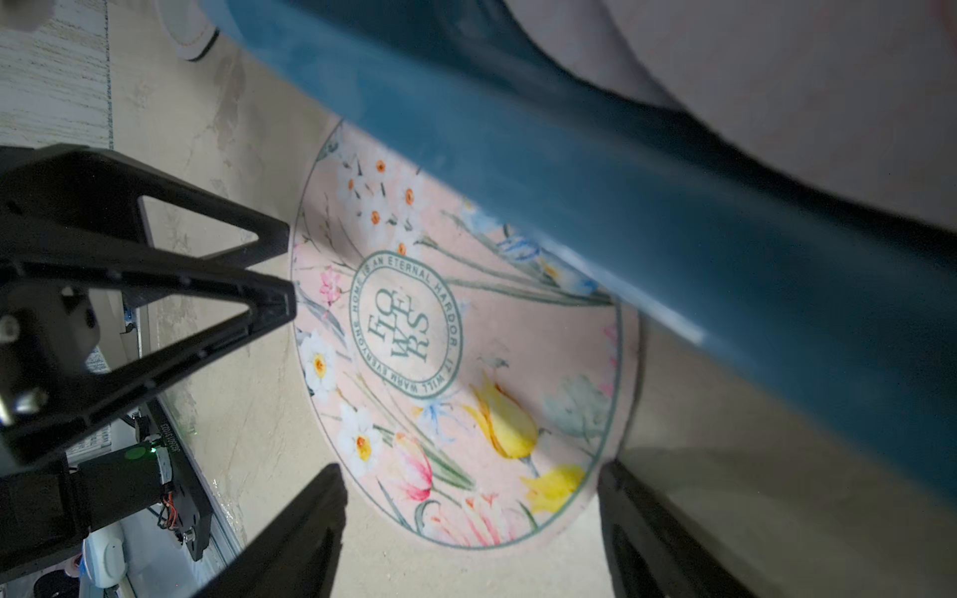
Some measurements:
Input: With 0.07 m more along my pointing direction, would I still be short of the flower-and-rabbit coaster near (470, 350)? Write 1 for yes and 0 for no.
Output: 0
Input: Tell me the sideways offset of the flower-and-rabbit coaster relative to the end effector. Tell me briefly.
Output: From here, 0.002 m to the left.
